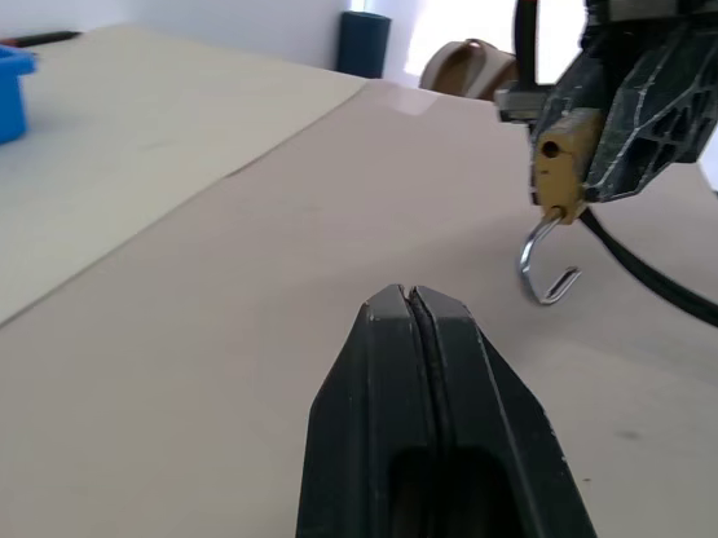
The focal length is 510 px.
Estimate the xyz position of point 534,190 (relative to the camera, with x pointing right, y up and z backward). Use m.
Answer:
(0.048, 0.021, -0.138)

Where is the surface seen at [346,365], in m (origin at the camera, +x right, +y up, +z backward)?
(-0.002, -0.014, -0.073)

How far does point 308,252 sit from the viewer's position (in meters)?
0.304

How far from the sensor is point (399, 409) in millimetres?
63

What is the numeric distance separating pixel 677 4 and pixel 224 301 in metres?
0.216

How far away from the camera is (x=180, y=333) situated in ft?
0.775

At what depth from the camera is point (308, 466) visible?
61 millimetres

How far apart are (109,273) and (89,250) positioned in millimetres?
28

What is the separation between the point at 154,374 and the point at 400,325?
170mm

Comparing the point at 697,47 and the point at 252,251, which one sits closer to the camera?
the point at 697,47

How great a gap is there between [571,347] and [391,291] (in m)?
0.195

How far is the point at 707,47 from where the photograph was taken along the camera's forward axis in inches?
5.50

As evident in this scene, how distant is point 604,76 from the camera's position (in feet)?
0.485

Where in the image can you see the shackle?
(528, 264)

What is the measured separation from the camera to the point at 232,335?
0.237 m

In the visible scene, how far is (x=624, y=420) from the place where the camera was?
0.216m

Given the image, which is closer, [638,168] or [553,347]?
[638,168]

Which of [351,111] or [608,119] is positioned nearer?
[608,119]
